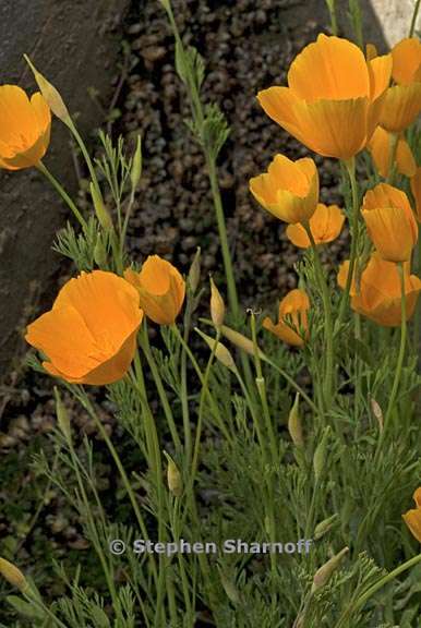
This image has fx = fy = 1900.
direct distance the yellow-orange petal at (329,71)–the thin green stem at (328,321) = 4.7 inches
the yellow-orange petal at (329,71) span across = 1.4 inches
